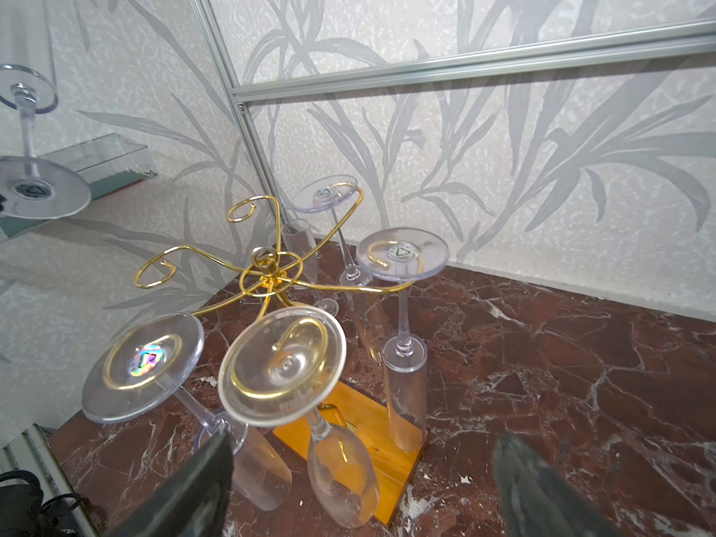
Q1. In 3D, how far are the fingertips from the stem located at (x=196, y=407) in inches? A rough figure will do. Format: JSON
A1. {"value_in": 8}

